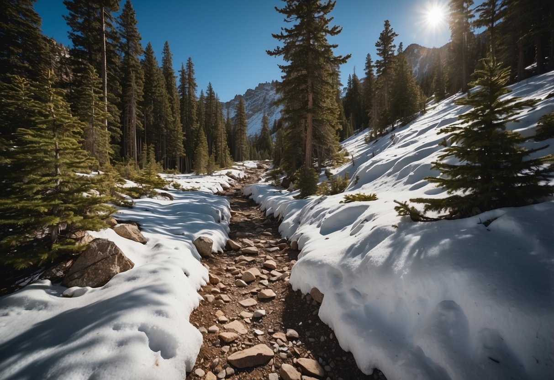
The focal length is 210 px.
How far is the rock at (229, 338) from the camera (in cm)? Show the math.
Edges: (218, 336), (238, 336)
True size ≈ 34.9 cm
Size in pixels = 238 − 218 = 20 px
Distance from the camera = focal length × true size / size in pixels = 210 × 34.9 / 20 = 366.4 cm
